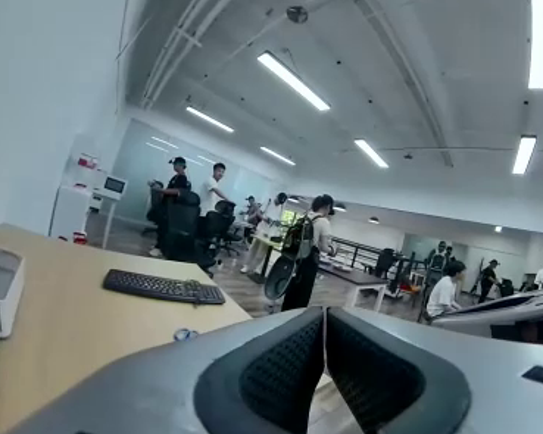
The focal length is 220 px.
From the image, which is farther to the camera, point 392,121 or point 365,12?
point 392,121

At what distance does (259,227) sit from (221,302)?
129.77 inches

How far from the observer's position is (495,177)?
316.5 cm

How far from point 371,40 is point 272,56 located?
1308 millimetres

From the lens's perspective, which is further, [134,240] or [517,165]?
[134,240]

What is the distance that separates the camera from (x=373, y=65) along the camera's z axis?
255.8cm

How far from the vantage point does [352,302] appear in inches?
77.94

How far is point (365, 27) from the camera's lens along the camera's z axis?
6.505 ft

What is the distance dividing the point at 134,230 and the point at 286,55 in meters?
4.511

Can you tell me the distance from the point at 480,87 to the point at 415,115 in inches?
53.84

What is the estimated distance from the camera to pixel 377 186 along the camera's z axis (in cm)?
509.1

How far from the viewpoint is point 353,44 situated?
7.686ft

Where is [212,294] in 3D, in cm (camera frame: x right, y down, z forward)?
(-23.9, 30.9, 88.4)

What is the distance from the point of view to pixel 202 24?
5.952 ft

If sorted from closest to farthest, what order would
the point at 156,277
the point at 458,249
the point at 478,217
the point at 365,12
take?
1. the point at 156,277
2. the point at 365,12
3. the point at 478,217
4. the point at 458,249

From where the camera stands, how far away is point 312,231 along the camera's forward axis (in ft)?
7.170

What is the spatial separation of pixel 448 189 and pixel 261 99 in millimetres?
4804

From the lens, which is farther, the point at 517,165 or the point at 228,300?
the point at 517,165

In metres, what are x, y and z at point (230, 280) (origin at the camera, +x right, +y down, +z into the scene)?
(-0.650, 0.977, 3.477)

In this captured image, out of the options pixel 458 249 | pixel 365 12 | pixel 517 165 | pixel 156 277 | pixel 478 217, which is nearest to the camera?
pixel 156 277

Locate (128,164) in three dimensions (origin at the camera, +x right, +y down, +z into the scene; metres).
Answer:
(-3.366, -1.165, 4.900)

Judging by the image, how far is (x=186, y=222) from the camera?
2.708m

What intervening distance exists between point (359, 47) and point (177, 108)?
4513 millimetres
